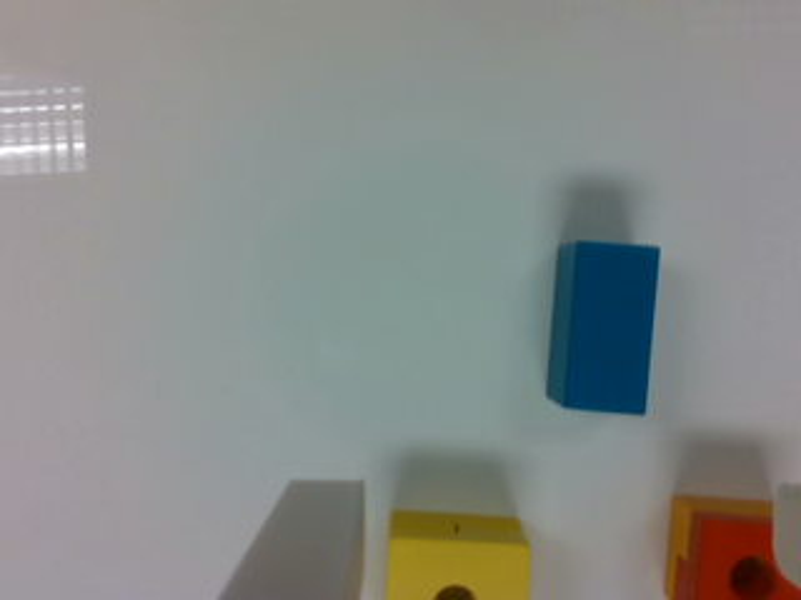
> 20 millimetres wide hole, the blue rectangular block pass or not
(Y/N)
N
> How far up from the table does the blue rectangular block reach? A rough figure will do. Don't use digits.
twenty-six millimetres
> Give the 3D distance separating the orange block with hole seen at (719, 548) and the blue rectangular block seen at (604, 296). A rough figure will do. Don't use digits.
ninety-nine millimetres
